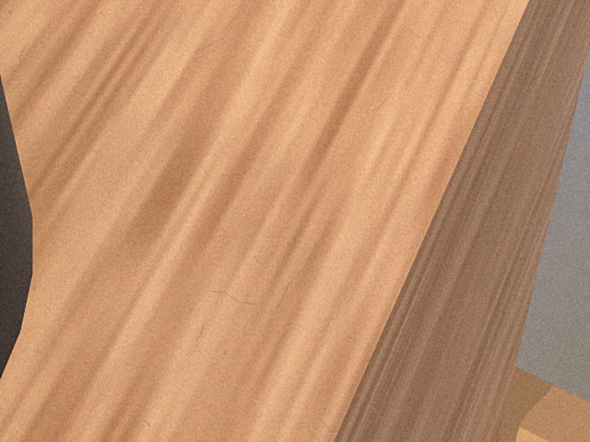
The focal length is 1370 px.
distance from camera to the spot at pixel (418,302):
31.4 centimeters
nearer of the spot at pixel (527,168) and the spot at pixel (121,439):
the spot at pixel (121,439)
measured depth of the spot at pixel (281,222):
29.4 centimeters
3D dist the spot at pixel (69,315) to the spot at pixel (375,297):
6.3 centimeters
